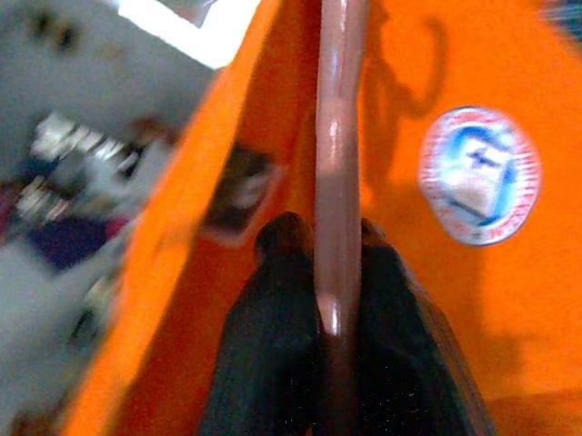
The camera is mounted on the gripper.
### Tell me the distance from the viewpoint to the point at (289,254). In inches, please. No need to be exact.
3 in

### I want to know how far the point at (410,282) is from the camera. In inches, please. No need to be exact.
3 in

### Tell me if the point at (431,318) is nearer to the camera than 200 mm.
yes

